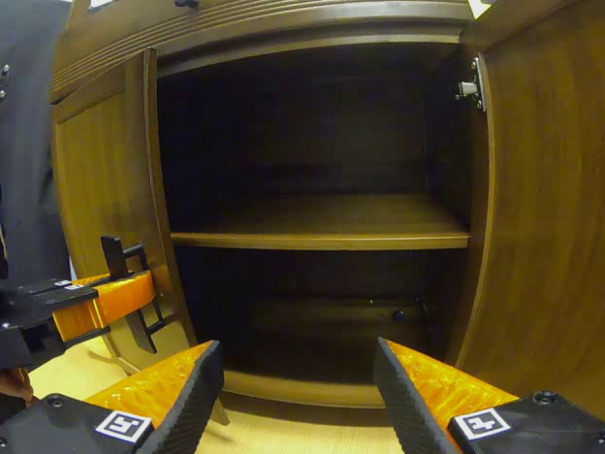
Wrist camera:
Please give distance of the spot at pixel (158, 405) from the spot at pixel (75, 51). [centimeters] 33.8
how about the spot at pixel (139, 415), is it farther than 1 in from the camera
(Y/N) Y
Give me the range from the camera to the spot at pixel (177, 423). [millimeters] 75
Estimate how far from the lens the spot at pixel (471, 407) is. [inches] 3.0
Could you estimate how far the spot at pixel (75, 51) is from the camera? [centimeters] 19.6
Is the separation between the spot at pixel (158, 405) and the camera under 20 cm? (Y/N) Y
